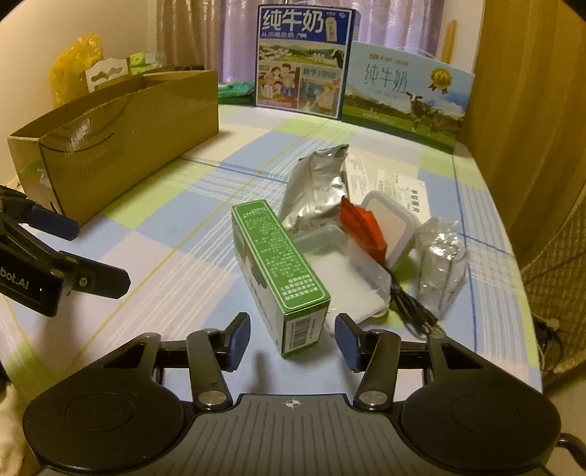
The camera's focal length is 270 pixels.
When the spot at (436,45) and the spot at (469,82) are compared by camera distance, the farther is the spot at (436,45).
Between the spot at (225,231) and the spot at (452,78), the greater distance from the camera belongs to the spot at (452,78).
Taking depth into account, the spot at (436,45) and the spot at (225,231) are 147 cm apart.
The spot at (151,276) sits 23 cm from the camera.
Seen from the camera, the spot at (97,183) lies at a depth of 27 cm.
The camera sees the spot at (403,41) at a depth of 100 cm.
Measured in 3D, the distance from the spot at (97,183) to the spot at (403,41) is 148 cm.
